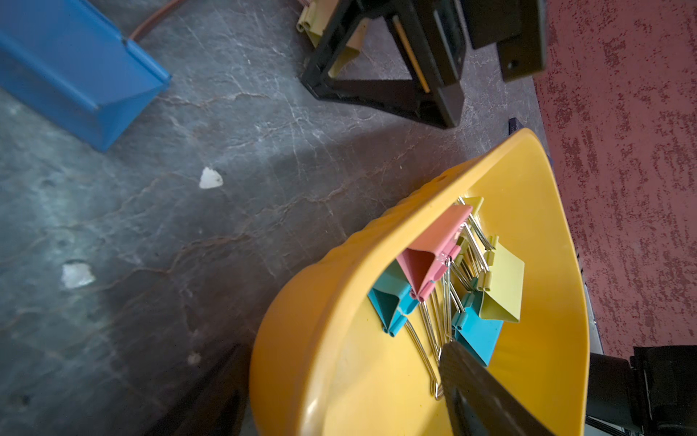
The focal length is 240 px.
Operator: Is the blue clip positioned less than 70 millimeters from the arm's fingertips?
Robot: Nope.
